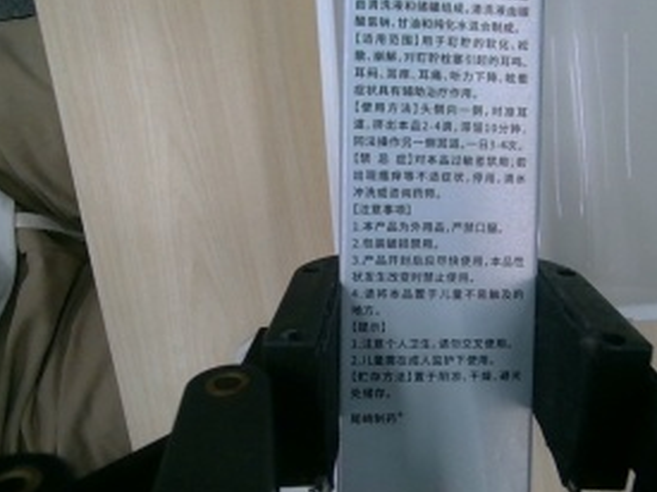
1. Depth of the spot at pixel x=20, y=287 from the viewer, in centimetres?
Estimated at 44.2cm.
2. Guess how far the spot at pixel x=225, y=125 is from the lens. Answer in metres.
Approximately 0.356m.
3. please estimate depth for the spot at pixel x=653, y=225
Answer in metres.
The spot at pixel x=653, y=225 sits about 0.294m away.
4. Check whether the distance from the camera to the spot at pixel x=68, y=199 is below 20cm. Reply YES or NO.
NO
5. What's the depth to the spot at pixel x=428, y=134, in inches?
The depth is 3.5in.
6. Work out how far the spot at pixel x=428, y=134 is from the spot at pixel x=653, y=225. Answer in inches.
I'd say 10.7in.
